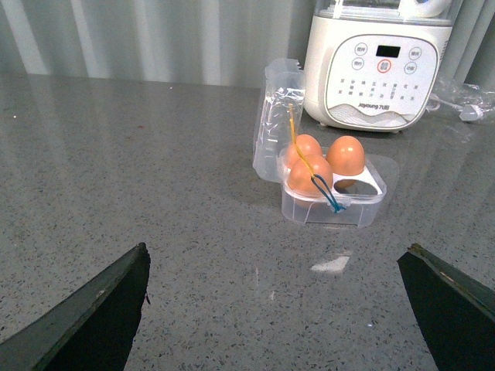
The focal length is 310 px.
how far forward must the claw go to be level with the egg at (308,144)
218 mm.
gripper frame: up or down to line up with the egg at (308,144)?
Down.
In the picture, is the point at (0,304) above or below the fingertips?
Below.
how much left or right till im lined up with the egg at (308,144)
Right 54 mm.
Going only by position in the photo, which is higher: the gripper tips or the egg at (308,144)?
The egg at (308,144).
